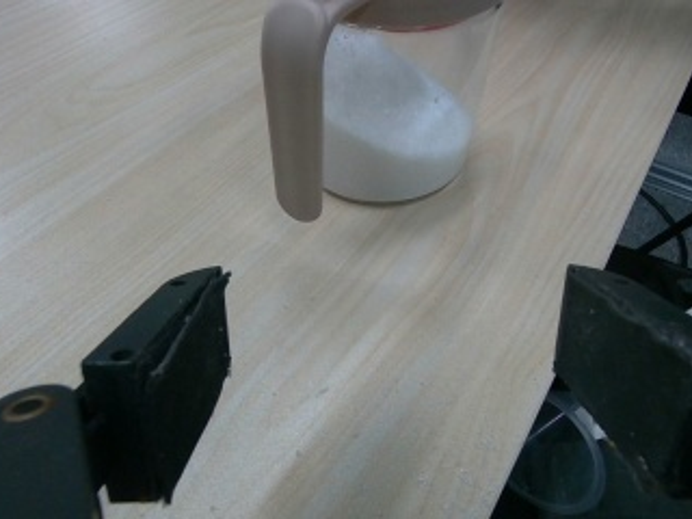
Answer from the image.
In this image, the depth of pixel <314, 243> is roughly 19 cm.
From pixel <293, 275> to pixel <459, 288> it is 6 cm.
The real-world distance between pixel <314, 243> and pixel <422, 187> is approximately 5 cm.
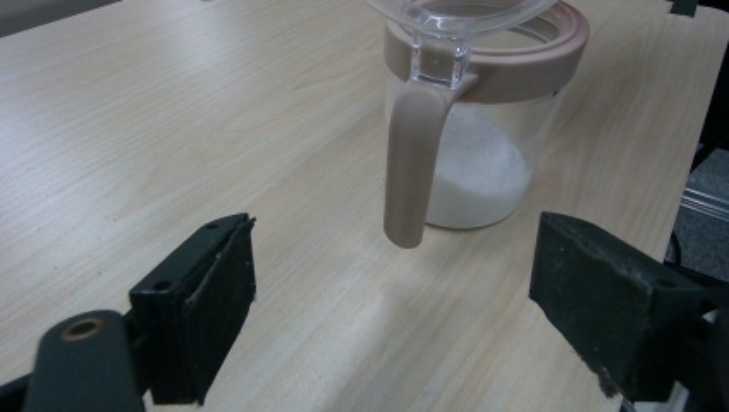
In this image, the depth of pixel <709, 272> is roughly 92 cm.
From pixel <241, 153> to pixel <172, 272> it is 18 cm.
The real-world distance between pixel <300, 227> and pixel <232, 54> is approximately 22 cm.
